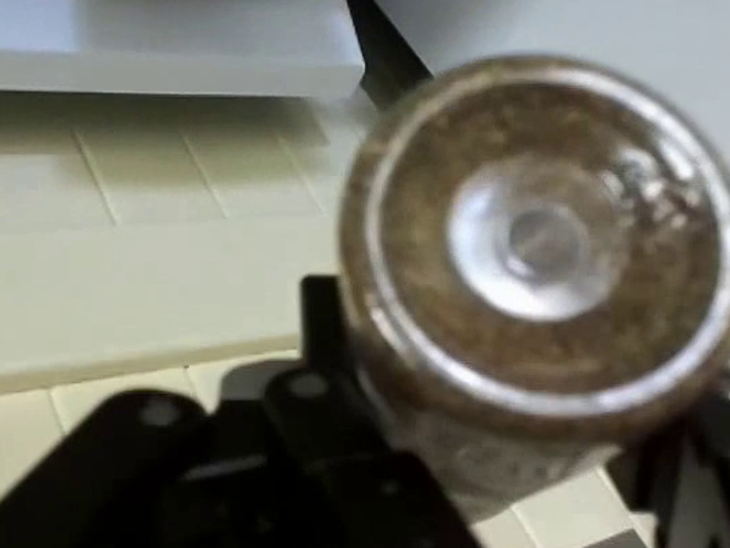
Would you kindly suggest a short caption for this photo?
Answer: Robot gripper holding a jar, bottom view
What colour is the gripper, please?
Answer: Black
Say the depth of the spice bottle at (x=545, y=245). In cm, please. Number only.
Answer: 11.6
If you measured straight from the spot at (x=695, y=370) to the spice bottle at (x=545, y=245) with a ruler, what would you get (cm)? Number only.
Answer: 2.1
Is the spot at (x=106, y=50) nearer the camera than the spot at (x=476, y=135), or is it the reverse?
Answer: spot at (x=476, y=135)
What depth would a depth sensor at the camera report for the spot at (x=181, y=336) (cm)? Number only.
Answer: 57.4
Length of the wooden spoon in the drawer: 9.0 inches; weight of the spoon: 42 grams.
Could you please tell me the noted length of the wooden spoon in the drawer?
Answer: 9.0 inches
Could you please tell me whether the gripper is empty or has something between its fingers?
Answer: The gripper has something between its fingers.
